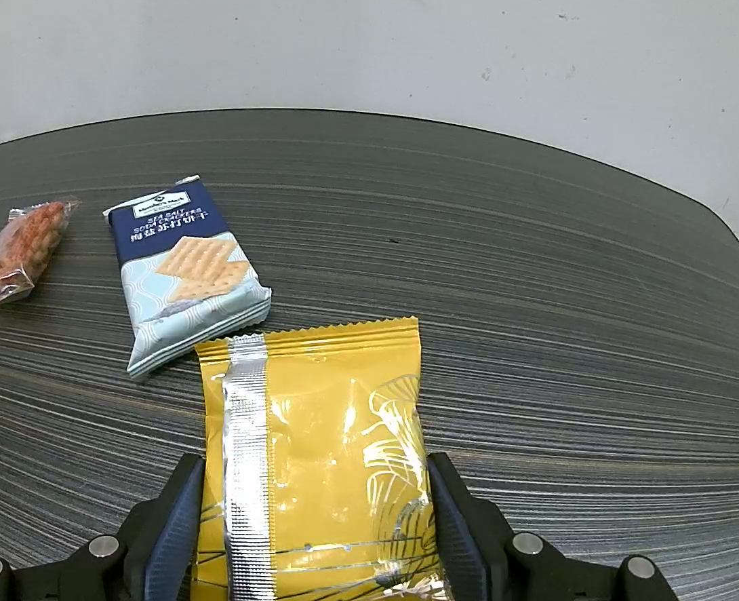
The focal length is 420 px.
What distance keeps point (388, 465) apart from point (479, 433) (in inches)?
1.84

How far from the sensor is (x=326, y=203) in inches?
9.06

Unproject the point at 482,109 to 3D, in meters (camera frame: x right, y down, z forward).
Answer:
(0.104, -0.171, 0.339)

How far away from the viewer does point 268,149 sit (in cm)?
28.1

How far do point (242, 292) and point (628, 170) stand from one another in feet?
1.298

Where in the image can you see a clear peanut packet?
[17,256]

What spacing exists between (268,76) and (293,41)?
0.042 metres

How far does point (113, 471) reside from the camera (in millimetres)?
110

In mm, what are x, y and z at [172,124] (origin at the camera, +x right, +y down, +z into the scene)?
(-169, -164, 324)

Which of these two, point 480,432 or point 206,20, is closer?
point 480,432

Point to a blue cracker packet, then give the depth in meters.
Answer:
(185, 275), 0.154 meters

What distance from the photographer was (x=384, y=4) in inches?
11.06

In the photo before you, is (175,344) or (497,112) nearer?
(175,344)

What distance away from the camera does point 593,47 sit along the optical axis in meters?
0.278

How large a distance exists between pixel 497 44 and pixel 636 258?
204 mm

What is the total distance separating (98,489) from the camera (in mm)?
104

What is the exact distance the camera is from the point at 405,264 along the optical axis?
0.644 ft

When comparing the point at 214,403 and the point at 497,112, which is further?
the point at 497,112

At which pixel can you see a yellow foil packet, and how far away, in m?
[321,471], 0.101 m

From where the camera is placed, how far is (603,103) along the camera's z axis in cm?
31.3
